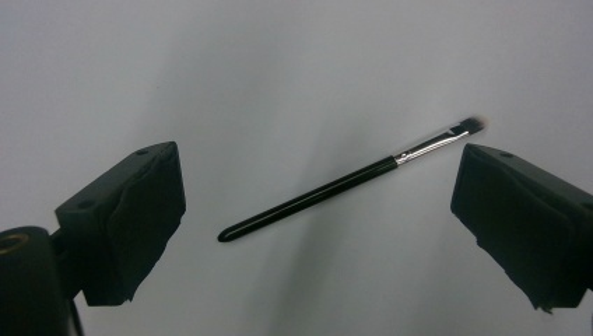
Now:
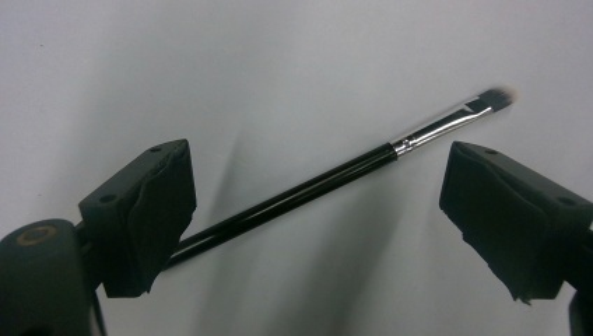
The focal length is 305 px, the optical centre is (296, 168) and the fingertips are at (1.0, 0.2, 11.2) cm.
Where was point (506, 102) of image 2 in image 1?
[479, 128]
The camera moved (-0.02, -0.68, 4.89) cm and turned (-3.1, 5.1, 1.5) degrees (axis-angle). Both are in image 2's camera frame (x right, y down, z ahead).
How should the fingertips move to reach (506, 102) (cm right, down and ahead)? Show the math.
Match in image 1: (479, 128)
Lens distortion: small
Corrected for the turn = (479, 128) rotated by (3.1, -5.1, -1.5) degrees = (444, 109)
Disparity in x = 444 - 506 = -62 px
Pixels from centre = 444 - 296 = 148 px
Depth = (focal length · move right - pixels from centre · move ahead) / disparity = (305 · (-0.02) - 148 · 4.89) / (-62) = (-6.1 - 723.72) / (-62) = -729.82 / (-62) = 11.8 cm
Right of the camera = (x - centre x) · depth / focal length = (506 - 296) · 11.8 / 305 = 8.1 cm
Down from the camera = (y - centre y) · depth / focal length = (102 - 168) · 11.8 / 305 = -2.6 cm
Offset = (right, down, depth) - fingertips = (8.1, -2.6, 11.8) - (1.0, 0.2, 11.2) = (7.1, -2.8, 0.6) cm
Between the fingers? no
